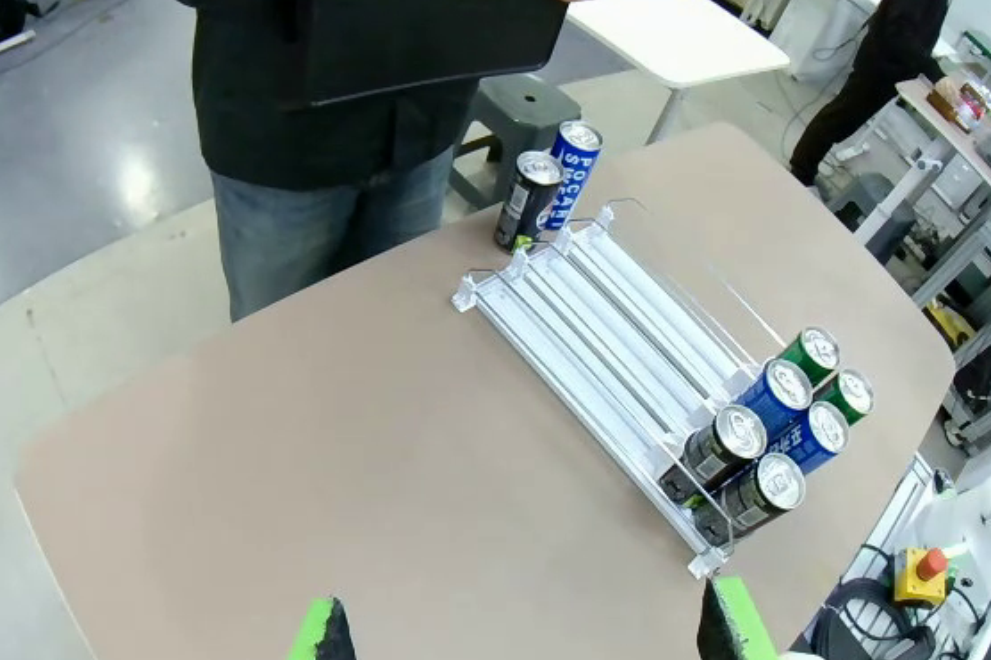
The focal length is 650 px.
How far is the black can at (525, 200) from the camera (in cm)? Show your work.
Real size ≈ 4.9 cm
Endpoints: (509, 196), (552, 209)
Apparent size = √((552 - 509)² + (209 - 196)²) = 45 px
Distance from the camera = focal length · real size / apparent size = 650 · 4.9 / 45 = 70.8 cm
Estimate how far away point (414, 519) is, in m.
0.557
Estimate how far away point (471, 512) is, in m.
0.572
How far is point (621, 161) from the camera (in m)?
0.858
